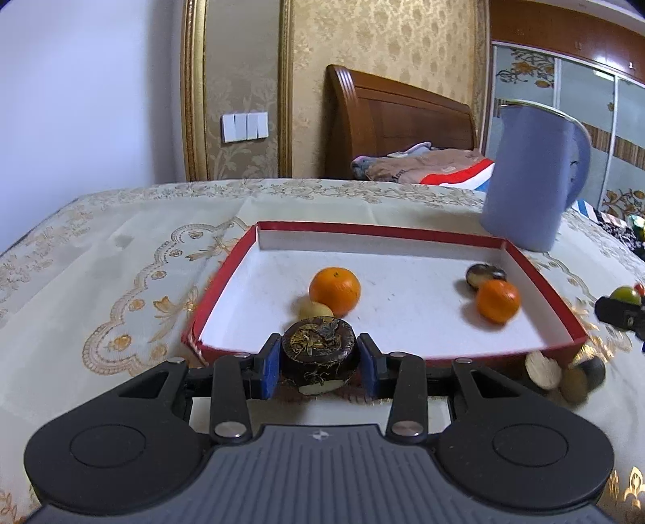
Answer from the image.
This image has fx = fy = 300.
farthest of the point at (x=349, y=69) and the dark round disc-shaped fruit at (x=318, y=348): The point at (x=349, y=69)
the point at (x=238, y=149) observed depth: 91 centimeters
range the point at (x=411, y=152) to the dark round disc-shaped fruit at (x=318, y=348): 151 centimeters
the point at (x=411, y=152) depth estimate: 142 centimeters
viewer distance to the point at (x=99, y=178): 68 centimeters
